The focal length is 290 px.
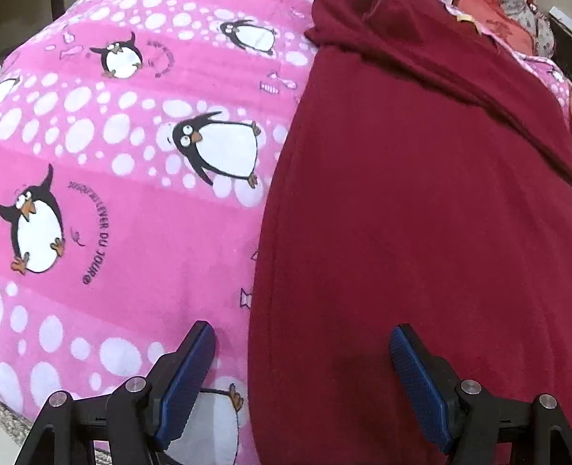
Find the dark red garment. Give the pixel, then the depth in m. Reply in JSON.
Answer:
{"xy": [424, 241], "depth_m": 0.156}

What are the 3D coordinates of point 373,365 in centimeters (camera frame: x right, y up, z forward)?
(3.9, -5.9, 11.7)

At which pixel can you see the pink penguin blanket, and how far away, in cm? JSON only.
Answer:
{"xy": [83, 135], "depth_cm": 13.6}

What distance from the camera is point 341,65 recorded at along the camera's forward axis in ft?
0.683

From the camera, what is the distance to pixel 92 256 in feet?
0.378

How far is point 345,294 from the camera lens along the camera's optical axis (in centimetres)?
13.0

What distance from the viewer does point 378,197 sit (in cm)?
16.0

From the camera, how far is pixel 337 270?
5.27 inches

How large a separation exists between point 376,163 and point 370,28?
168mm

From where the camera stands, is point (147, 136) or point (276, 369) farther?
point (147, 136)

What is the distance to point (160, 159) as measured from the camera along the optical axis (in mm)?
146

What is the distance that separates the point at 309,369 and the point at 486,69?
1.246ft

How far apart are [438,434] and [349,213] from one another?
4.45 inches

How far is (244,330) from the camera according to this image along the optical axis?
12.3 centimetres

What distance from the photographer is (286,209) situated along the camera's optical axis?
141 mm

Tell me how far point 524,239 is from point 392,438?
0.608 feet

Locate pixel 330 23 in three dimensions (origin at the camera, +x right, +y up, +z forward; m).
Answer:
(0.037, 0.194, 0.218)

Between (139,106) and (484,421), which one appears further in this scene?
(139,106)

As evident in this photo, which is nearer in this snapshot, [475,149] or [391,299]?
[391,299]
